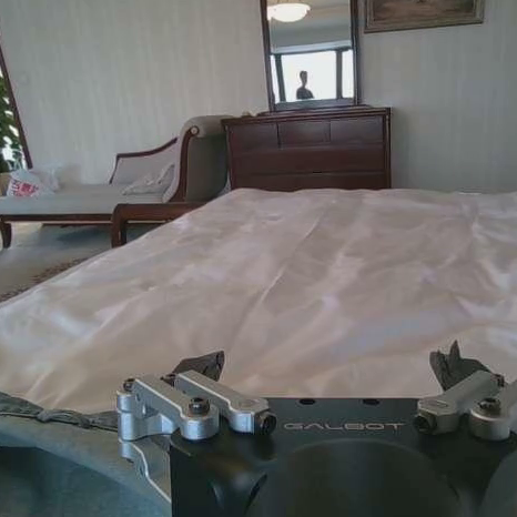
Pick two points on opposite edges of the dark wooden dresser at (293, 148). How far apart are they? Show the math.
Physical span: about 112.4 cm
Edge pixels: (228, 150), (389, 147)
Apparent span = sqrt((389 - 228)^2 + (150 - 147)^2) = 161 px
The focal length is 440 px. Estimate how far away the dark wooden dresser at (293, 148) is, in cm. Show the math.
Distance = focal length * physical span / apparent span = 440 * 112.4 / 161 = 307.2 cm
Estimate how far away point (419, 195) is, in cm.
143.0
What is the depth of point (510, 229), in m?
1.041
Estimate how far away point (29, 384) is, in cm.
52.2
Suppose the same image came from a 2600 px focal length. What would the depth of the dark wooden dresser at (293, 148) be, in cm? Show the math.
Distance = focal length * physical span / apparent span = 2600 * 112.4 / 161 = 1815.2 cm
